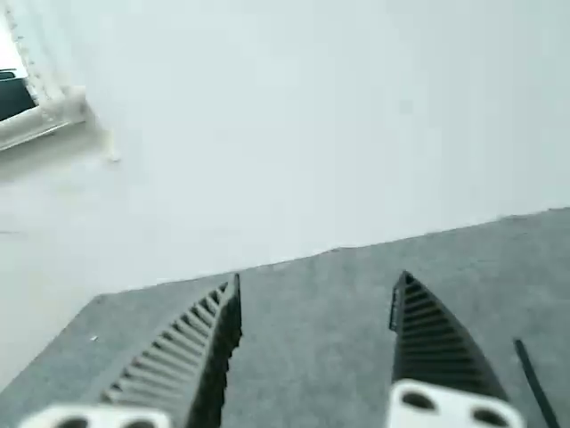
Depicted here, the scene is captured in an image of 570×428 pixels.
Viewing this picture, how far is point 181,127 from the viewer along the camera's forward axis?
1.525 ft

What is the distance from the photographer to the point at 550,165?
413mm

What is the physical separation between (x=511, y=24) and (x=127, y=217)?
0.478 m

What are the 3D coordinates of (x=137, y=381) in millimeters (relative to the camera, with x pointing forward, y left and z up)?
(81, 29, -33)

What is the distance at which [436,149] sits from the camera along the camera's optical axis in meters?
0.426

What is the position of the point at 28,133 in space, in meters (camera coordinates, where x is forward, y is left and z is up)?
(0.461, 0.291, 0.094)

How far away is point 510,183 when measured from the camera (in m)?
0.428

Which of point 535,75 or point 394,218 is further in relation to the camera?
point 394,218

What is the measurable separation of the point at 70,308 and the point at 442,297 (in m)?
0.540

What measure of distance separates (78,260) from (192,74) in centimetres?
32.2

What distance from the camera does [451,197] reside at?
0.445 meters

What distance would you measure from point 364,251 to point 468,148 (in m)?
0.158

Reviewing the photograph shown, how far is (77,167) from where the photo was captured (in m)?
0.509

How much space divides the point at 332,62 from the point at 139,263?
0.367 meters

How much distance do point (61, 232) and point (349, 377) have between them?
0.448 m

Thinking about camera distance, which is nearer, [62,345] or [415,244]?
[415,244]

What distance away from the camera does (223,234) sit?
0.516 metres

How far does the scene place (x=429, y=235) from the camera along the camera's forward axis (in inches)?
17.97

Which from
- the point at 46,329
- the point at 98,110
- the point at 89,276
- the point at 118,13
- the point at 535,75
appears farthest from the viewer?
the point at 46,329

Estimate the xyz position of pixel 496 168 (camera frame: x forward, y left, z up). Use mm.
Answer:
(423, -224, 50)

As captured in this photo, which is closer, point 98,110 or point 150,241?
point 98,110

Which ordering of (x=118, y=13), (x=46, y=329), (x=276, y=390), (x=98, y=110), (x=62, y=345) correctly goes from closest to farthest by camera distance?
(x=276, y=390), (x=118, y=13), (x=98, y=110), (x=62, y=345), (x=46, y=329)

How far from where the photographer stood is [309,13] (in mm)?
394
